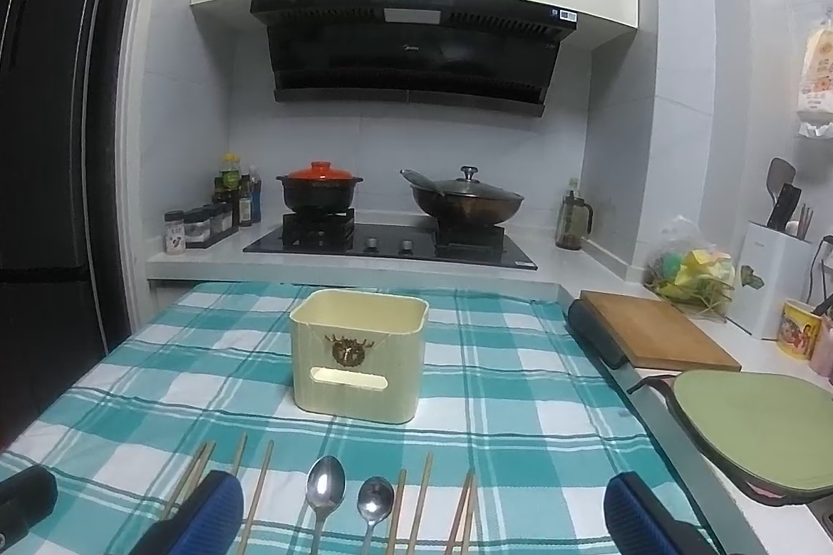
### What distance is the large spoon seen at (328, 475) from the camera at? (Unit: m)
about 0.418 m

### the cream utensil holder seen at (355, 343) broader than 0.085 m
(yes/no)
yes

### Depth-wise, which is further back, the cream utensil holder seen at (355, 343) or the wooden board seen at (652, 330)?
the wooden board

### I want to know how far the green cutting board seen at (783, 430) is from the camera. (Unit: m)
about 0.424 m

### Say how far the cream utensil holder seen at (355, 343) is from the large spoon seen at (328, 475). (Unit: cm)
about 15.6 cm

